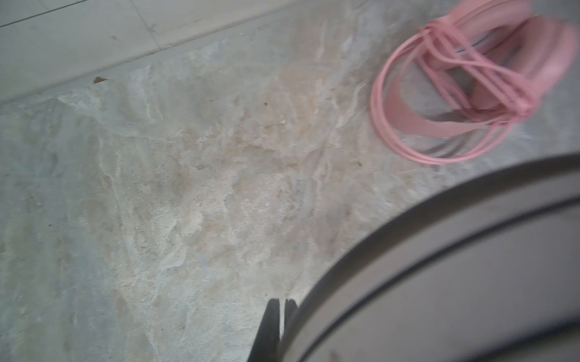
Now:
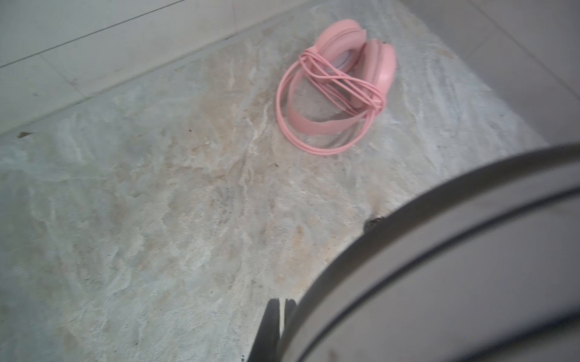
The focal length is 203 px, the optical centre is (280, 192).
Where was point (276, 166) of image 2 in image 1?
[360, 165]
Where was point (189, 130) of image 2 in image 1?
[265, 104]
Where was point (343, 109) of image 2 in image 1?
[457, 108]
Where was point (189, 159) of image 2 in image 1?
[260, 137]
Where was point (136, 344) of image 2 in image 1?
[183, 328]
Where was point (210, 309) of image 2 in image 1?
[262, 313]
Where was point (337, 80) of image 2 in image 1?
[472, 68]
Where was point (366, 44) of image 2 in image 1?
[529, 22]
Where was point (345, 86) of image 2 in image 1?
[481, 77]
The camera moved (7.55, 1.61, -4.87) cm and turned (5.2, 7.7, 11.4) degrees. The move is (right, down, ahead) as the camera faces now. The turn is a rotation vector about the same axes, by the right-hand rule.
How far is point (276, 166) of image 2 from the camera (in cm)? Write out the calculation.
Match in image 1: (360, 165)
Lens distortion: small
Without the rotation = (360, 165) rotated by (-5.2, -7.7, -11.4) degrees = (325, 172)
Disparity in x = 325 − 276 = 49 px
Pixels from centre = 325 − 280 = 45 px
Depth = (focal length × move right − pixels from centre × move ahead) ÷ disparity = (203 × 7.55 − 45 × (-4.87)) ÷ 49 = (1532.65 − (-219.15)) ÷ 49 = 1751.8 ÷ 49 = 35.8 cm
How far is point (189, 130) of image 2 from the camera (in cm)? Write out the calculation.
Match in image 1: (265, 104)
Lens distortion: small
Without the rotation = (265, 104) rotated by (-5.2, -7.7, -11.4) degrees = (223, 130)
Disparity in x = 223 − 189 = 34 px
Pixels from centre = 223 − 280 = -57 px
Depth = (focal length × move right − pixels from centre × move ahead) ÷ disparity = (203 × 7.55 − (-57) × (-4.87)) ÷ 34 = (1532.65 − 277.59) ÷ 34 = 1255.06 ÷ 34 = 36.9 cm
